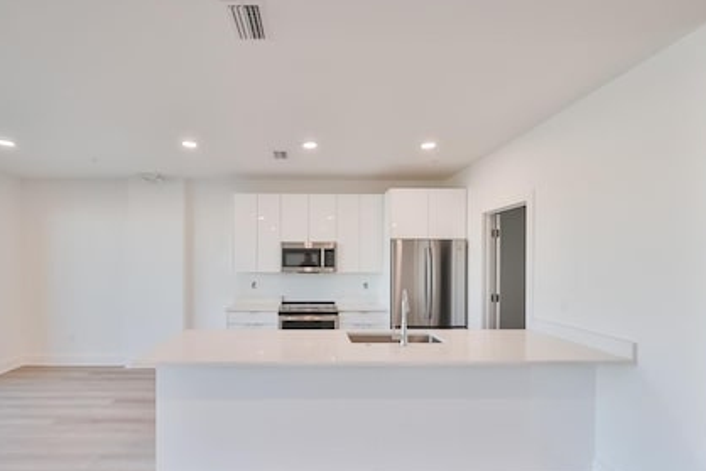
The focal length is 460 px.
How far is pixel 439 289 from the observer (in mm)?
5177

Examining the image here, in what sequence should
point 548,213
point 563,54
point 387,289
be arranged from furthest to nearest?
point 387,289 > point 548,213 > point 563,54

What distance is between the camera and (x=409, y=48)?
243 cm

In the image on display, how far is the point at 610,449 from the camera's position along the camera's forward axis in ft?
9.58

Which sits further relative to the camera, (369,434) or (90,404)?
(90,404)

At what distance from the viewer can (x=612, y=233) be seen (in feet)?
9.54

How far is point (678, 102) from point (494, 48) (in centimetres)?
94

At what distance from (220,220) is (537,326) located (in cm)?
412

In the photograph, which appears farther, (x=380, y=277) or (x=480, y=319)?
(x=380, y=277)

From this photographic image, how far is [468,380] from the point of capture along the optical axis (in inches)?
120

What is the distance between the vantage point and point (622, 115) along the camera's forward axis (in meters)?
2.89

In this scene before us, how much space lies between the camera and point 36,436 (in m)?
3.40

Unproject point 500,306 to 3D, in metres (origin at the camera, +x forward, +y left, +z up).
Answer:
(4.72, -1.46, -0.73)

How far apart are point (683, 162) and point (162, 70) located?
2.76 m

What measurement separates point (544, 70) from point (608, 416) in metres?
2.14

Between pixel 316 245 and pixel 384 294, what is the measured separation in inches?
42.0

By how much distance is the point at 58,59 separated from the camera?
2453mm

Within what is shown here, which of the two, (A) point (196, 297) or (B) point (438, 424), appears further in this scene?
(A) point (196, 297)

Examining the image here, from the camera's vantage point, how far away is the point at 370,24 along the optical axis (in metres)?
2.18

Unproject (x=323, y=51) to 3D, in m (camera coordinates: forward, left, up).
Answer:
(2.43, 0.16, 0.93)

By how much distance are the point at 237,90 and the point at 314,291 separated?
3.62 metres

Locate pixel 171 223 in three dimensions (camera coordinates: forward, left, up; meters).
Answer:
(5.91, 2.39, 0.14)

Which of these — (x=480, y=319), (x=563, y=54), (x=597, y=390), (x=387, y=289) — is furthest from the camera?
(x=387, y=289)
